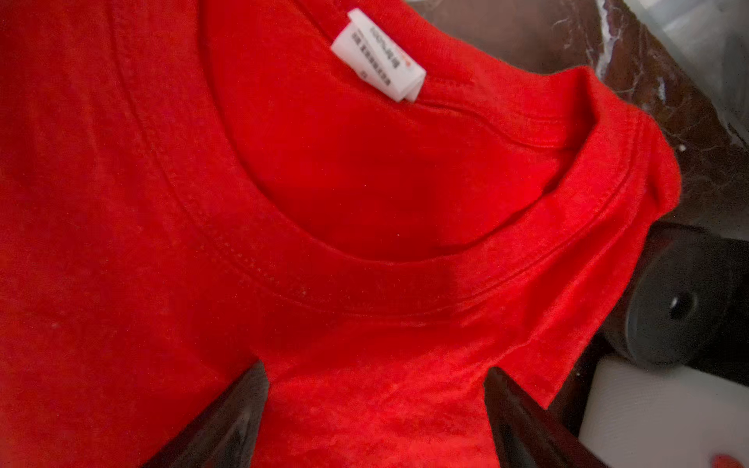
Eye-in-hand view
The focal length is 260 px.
Operator: How far must the jaws travel forward to reach the level of the red T-shirt at (240, 210)? Measure in metres.
Robot: About 0.020 meters along the axis.
Operator: side-to-side offset of the red T-shirt at (240, 210) from fingertips
Measure in metres.
Robot: 0.043 meters left, approximately.
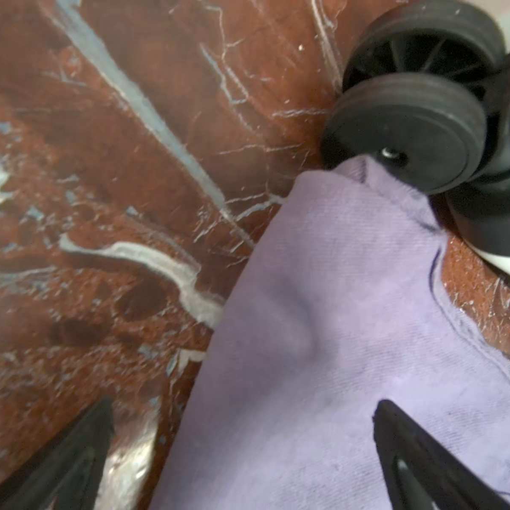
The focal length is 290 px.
Operator: How far must the jaws travel forward to reach the level of the grey towel at (343, 330)? Measure in metres.
Robot: About 0.022 meters along the axis.
Operator: side-to-side offset of the caster wheel at (411, 119) from fingertips
Measure in metres.
Robot: 0.057 meters right, approximately.
